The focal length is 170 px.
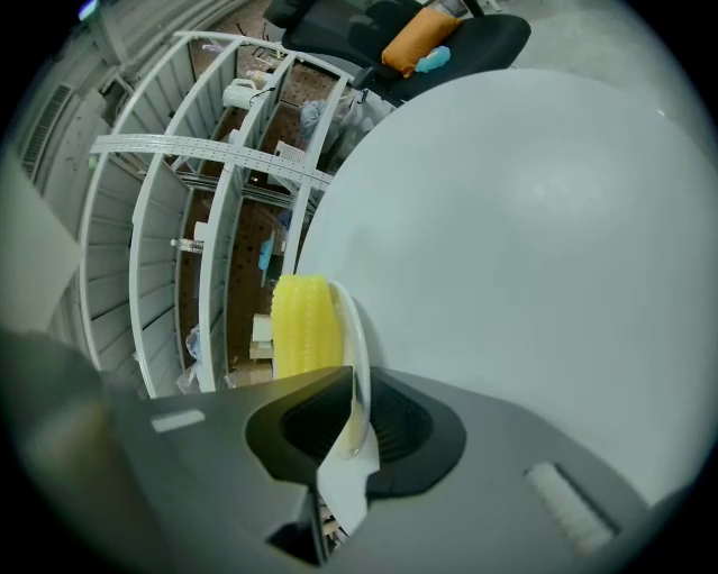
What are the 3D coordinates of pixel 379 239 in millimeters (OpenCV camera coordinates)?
(15, -35, 124)

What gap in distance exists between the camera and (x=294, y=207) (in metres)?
0.85

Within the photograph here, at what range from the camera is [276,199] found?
45.40 inches

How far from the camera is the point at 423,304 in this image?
8.9 cm

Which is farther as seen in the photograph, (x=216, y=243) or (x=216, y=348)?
(x=216, y=348)

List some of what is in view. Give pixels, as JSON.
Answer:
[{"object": "plate", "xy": [355, 326]}]

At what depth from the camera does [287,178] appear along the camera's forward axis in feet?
2.41

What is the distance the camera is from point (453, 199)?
0.07 metres

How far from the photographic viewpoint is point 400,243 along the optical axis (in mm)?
105

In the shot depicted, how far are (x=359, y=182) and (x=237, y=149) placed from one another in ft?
2.97

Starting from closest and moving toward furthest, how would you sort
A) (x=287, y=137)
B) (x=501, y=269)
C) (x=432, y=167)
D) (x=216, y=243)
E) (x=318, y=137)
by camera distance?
(x=501, y=269) < (x=432, y=167) < (x=216, y=243) < (x=318, y=137) < (x=287, y=137)

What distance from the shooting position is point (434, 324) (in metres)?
0.08

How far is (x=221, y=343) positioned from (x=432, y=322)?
158.5 cm

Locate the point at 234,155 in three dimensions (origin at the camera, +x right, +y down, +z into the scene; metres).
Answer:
(-0.595, -0.621, 0.576)

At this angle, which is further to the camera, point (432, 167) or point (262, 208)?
point (262, 208)

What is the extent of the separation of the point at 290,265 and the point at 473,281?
0.89m

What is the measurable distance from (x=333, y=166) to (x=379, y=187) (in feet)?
3.90

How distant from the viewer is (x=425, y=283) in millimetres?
88
